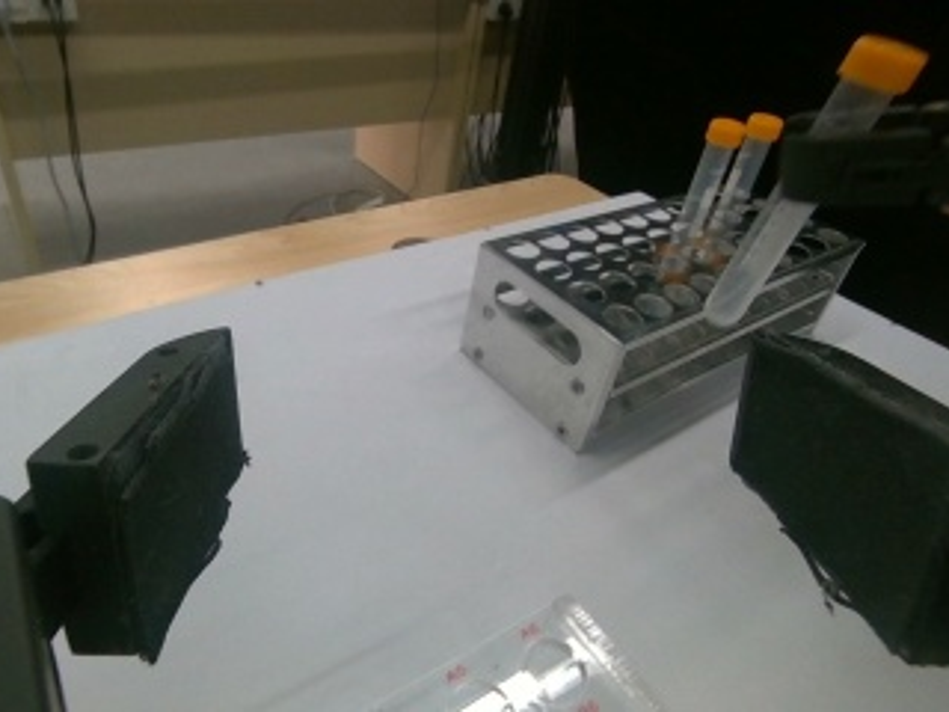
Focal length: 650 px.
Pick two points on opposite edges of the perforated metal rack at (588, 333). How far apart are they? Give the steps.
Physical size ≈ 12.1 cm
Edge pixels: (613, 203), (702, 374)
Size in the image = sqrt((702 - 613)^2 + (374 - 203)^2) = 193 px
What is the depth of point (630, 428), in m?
0.356
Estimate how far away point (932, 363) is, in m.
0.443
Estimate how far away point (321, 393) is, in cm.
35.1
